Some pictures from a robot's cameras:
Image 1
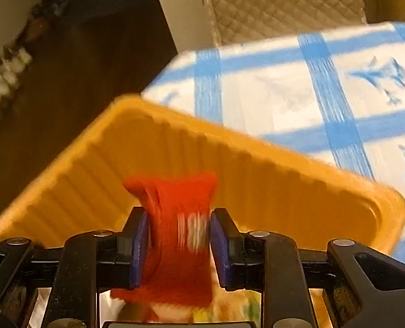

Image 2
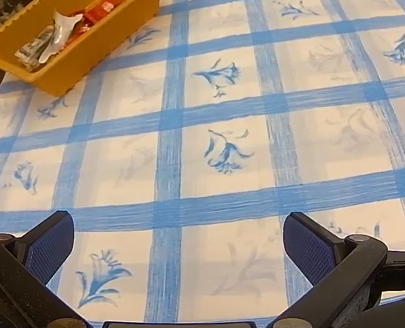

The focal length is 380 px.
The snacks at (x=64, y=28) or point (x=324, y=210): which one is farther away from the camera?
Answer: the snacks at (x=64, y=28)
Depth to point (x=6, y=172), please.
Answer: roughly 43 cm
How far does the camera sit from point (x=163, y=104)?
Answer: roughly 44 cm
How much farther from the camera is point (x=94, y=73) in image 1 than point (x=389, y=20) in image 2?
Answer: 142 cm
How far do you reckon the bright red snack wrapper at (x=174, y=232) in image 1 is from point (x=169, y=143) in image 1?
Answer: roughly 14 cm
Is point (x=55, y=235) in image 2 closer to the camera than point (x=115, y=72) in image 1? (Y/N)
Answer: Y
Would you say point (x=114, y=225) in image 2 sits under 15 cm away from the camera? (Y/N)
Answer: N
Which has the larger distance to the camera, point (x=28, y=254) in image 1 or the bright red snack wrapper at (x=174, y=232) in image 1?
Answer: the bright red snack wrapper at (x=174, y=232) in image 1
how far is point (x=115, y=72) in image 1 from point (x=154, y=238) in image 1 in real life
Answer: roughly 181 cm
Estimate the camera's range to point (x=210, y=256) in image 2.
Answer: roughly 32 cm
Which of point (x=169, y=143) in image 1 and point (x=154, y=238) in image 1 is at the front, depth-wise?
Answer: point (x=154, y=238) in image 1
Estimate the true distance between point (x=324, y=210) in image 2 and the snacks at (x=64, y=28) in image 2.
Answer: roughly 46 cm
